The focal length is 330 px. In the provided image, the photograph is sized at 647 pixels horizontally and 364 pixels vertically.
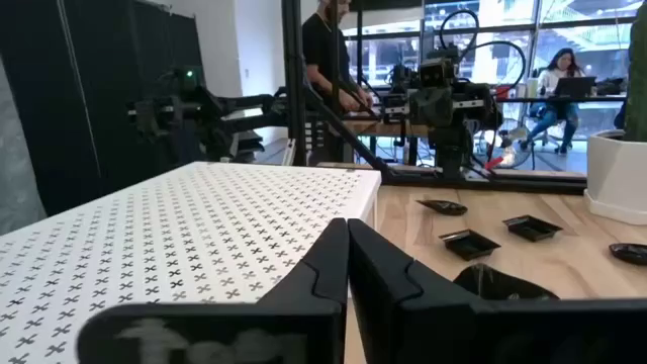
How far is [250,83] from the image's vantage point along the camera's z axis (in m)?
3.936

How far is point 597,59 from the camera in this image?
12.748 ft

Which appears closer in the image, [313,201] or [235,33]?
[313,201]

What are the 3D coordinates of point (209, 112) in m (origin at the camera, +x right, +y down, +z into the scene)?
(-0.288, -0.171, 0.837)

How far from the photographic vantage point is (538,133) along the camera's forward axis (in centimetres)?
397.2

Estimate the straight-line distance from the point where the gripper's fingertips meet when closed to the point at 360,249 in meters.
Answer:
0.027

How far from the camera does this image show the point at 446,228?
555mm

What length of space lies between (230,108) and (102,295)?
0.786 meters

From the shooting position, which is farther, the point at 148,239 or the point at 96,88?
the point at 96,88

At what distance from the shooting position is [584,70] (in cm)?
392.8

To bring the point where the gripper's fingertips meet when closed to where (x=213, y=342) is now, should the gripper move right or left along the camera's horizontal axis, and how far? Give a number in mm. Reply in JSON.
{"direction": "left", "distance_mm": 22}

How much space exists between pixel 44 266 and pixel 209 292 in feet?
0.345

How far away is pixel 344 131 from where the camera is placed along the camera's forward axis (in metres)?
0.776

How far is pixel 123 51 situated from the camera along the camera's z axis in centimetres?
267.3

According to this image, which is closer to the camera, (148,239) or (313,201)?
(148,239)

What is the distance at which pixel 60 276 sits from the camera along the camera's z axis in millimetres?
173

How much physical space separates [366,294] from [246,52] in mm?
4131

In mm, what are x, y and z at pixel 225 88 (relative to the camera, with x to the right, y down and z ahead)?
(-1115, -1054, 3791)

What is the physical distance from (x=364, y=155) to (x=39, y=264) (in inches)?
25.90

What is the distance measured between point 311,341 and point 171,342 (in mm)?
15

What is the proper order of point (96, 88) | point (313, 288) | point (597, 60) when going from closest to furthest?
1. point (313, 288)
2. point (96, 88)
3. point (597, 60)

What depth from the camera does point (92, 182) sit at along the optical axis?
2540mm

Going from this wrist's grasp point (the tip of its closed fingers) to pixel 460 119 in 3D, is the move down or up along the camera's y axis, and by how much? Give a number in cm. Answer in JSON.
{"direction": "up", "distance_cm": 14.0}

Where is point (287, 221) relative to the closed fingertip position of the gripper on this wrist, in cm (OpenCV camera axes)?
(-3.5, 1.1, 12.1)

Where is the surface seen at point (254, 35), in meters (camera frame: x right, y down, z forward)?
(-0.823, -1.735, 3.952)

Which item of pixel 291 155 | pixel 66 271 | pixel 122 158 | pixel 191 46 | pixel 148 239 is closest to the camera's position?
pixel 66 271

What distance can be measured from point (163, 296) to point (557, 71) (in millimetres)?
4837
